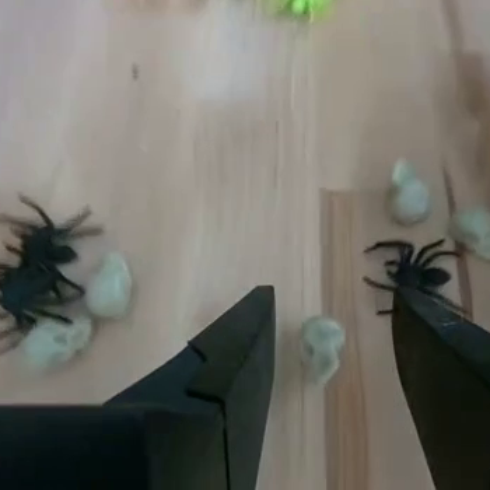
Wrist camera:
Would a coin placed midway between the black spider and the pale trinket be on the left of the pale trinket in the photo? no
Suppose a straight sweep across the picture passes the pale trinket and then the black spider. Does it end on the right or left side? right
